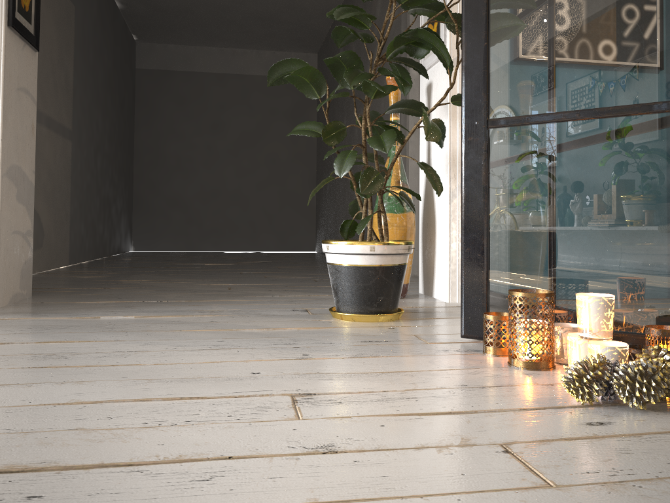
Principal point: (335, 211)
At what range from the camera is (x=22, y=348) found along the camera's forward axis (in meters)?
1.61

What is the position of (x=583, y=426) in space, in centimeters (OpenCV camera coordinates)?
(43, 37, 101)

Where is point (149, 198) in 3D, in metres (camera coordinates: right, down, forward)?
(-2.66, -0.20, 8.29)

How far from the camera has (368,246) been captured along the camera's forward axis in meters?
2.08

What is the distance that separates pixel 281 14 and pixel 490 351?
251 inches

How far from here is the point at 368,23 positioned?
227cm

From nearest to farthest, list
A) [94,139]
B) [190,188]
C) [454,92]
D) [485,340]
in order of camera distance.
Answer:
[485,340] → [454,92] → [94,139] → [190,188]

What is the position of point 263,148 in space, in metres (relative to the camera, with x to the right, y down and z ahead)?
(-1.06, -0.94, 8.60)

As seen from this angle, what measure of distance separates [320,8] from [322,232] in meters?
2.94

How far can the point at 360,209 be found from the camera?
2.48 m

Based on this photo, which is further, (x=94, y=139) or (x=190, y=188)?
(x=190, y=188)

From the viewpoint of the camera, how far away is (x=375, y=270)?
82.7 inches

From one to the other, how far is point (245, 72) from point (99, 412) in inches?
314

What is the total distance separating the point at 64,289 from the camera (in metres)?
3.14

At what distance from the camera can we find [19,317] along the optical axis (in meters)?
2.13

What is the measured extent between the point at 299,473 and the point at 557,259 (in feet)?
3.56

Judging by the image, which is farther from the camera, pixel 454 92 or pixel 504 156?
pixel 454 92

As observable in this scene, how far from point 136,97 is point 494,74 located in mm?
7462

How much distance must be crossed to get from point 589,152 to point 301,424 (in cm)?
109

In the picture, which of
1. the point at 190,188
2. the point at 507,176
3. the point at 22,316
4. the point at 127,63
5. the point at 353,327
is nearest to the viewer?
the point at 507,176

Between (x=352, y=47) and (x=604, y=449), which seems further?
(x=352, y=47)

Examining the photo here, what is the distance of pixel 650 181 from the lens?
1498 mm

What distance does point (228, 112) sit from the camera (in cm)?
852
